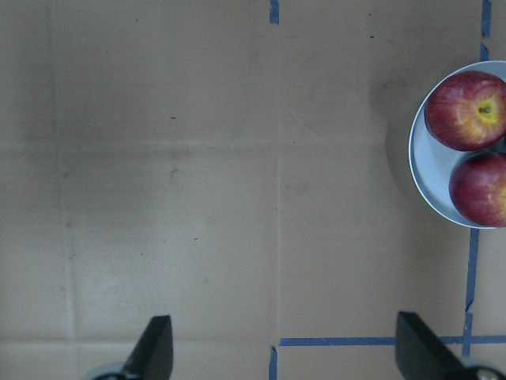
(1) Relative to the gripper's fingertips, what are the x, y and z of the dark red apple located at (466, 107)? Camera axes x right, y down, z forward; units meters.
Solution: [0.191, -0.138, 0.188]
